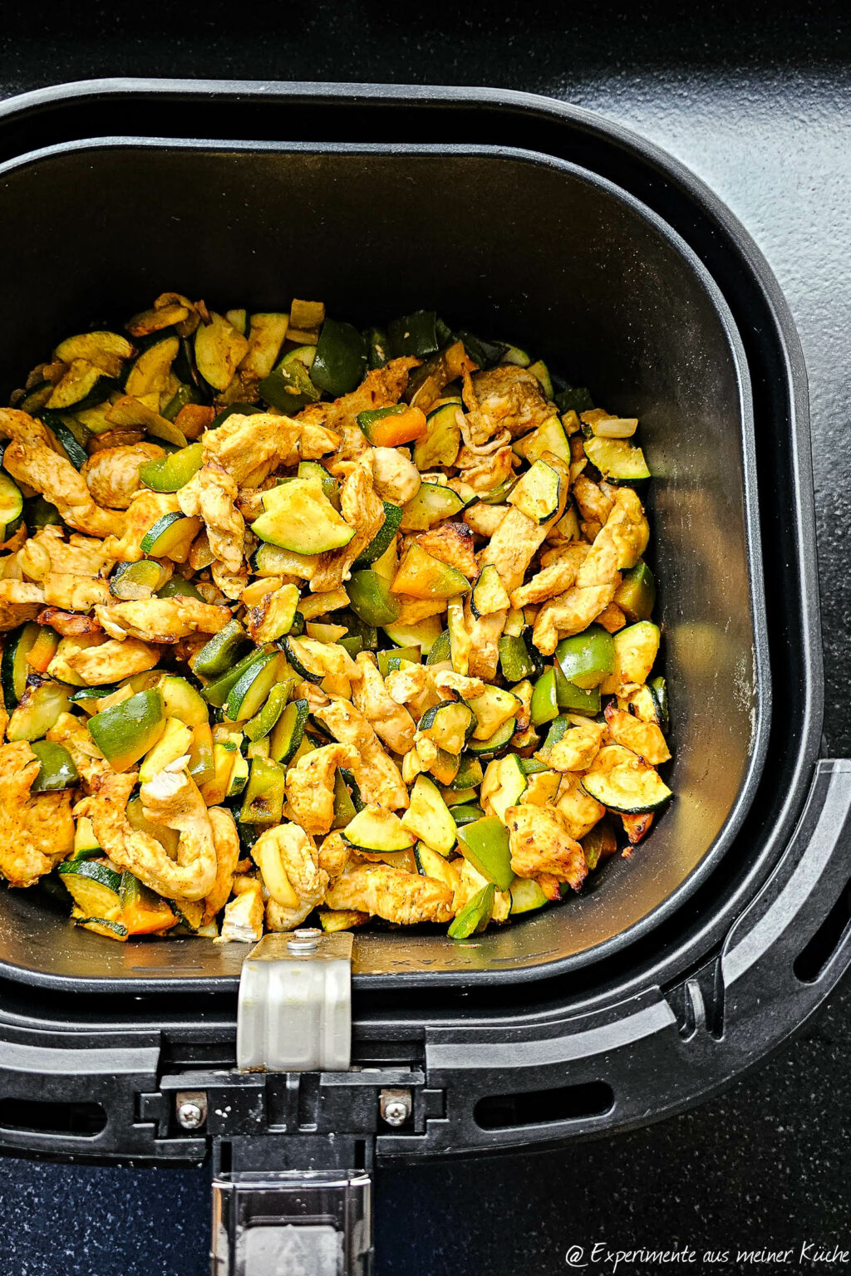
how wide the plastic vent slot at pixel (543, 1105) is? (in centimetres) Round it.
1 centimetre
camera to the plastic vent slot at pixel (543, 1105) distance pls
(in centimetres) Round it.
34 centimetres
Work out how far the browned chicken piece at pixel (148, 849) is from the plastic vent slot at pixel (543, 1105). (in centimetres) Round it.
14 centimetres
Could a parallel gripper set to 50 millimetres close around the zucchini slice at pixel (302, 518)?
yes
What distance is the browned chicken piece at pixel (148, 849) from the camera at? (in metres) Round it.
0.39 metres
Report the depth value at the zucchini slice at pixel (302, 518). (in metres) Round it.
0.42 metres
